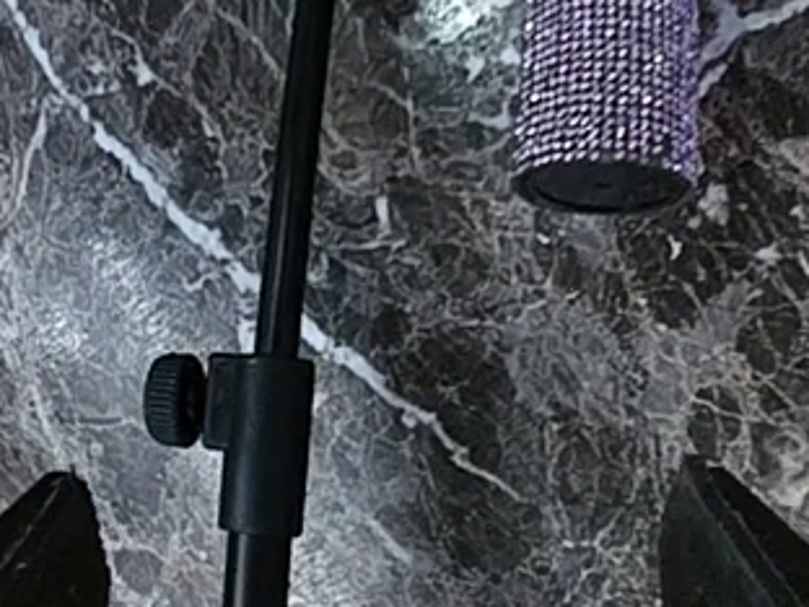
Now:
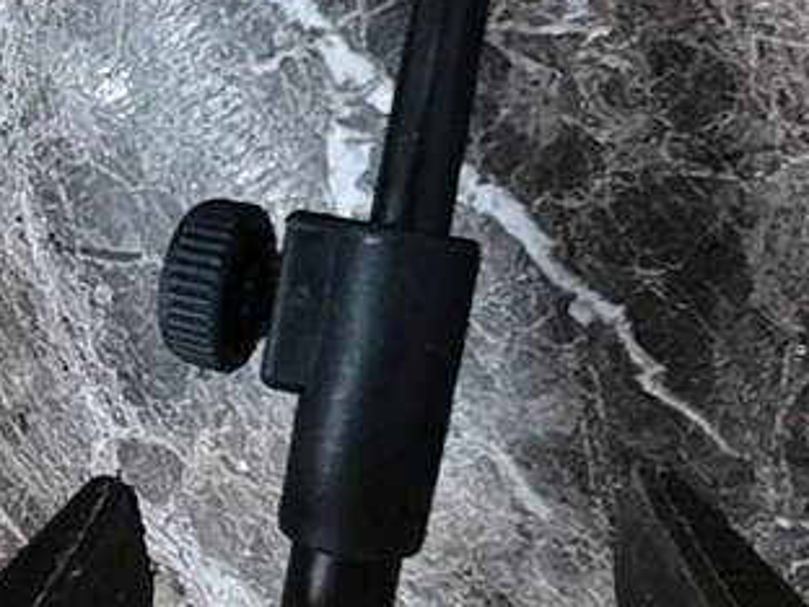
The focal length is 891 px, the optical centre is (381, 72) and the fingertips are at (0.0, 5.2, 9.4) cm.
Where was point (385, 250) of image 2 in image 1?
[262, 366]
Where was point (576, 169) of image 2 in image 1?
[394, 330]
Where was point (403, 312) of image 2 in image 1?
[274, 395]
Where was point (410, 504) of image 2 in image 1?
[293, 498]
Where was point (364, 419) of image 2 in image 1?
[260, 453]
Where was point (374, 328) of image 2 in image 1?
[260, 405]
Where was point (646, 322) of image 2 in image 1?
[451, 421]
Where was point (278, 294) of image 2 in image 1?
[207, 398]
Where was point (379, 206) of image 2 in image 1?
[259, 345]
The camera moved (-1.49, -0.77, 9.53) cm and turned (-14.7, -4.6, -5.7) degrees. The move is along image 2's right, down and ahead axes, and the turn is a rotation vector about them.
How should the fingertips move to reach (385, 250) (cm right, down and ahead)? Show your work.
Match in image 1: (262, 366)
Lens distortion: too large to triangulate
Depth ≈ 9.8 cm
Right of the camera = (x − centre x) × depth / focal length = (385 − 381) × 9.8 / 891 = 0.0 cm
Down from the camera = (y − centre y) × depth / focal length = (250 − 72) × 9.8 / 891 = 2.0 cm
From the fingertips = (right, down, depth) − fingertips = (0.0, 2.0, 9.8) − (0.0, 5.2, 9.4) = (0.0, -3.2, 0.4) cm
Between the fingers? no
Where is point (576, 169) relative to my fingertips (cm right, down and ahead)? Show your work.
Match in image 1: (394, 330)
Lens distortion: small
With the camera's turn undone = (394, 330) rotated by (14.7, 4.6, 5.7) degrees = (450, 99)
Parallax in x = 450 − 576 = -126 px
Pixels from centre = 450 − 381 = 69 px
Depth = (focal length × move right − pixels from centre × move ahead) / parallax = (891 × (-1.49) − 69 × 9.53) / (-126) = (-1327.59 − 657.57) / (-126) = -1985.16 / (-126) = 15.8 cm
Right of the camera = (x − centre x) × depth / focal length = (576 − 381) × 15.8 / 891 = 3.5 cm
Down from the camera = (y − centre y) × depth / focal length = (169 − 72) × 15.8 / 891 = 1.7 cm
From the fingertips = (right, down, depth) − fingertips = (3.5, 1.7, 15.8) − (0.0, 5.2, 9.4) = (3.5, -3.5, 6.4) cm
Between the fingers? no
